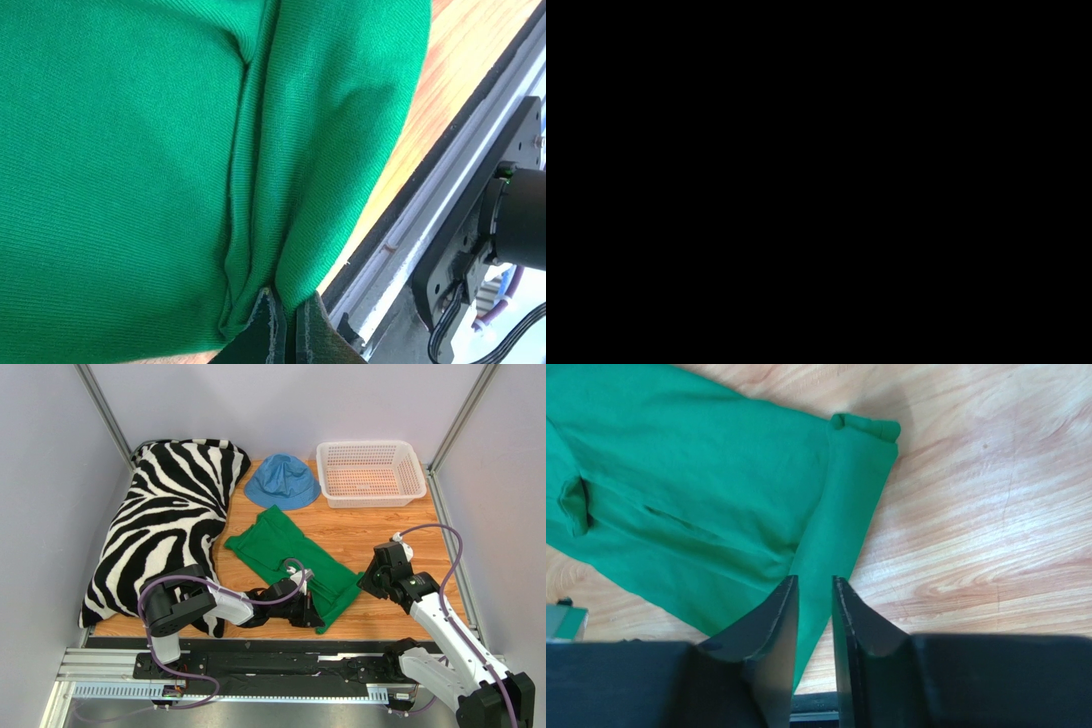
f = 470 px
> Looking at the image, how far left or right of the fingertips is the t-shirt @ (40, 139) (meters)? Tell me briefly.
Around 0.052 m left.
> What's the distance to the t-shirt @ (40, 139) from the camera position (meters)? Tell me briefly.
Approximately 0.097 m.
